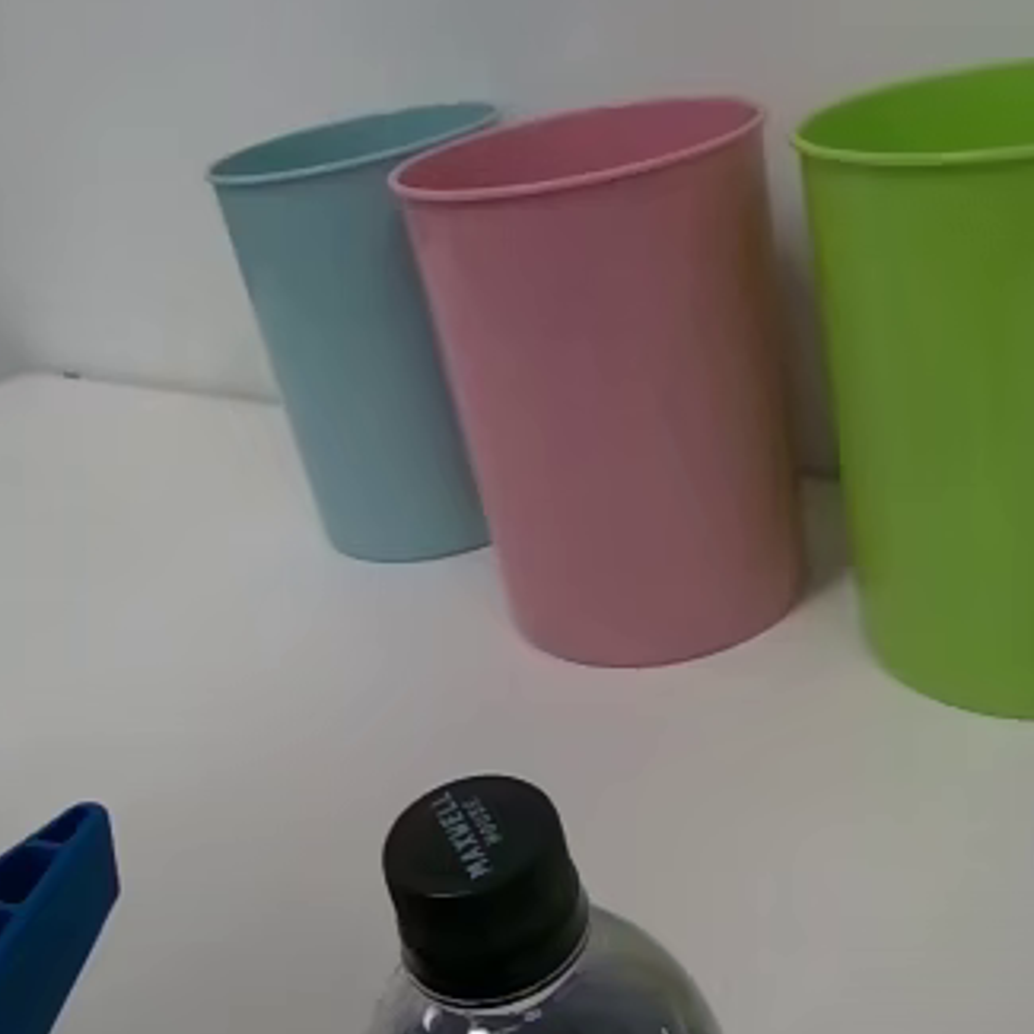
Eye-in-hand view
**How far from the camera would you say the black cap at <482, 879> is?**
~7.6 in

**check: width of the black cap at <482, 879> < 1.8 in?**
Yes

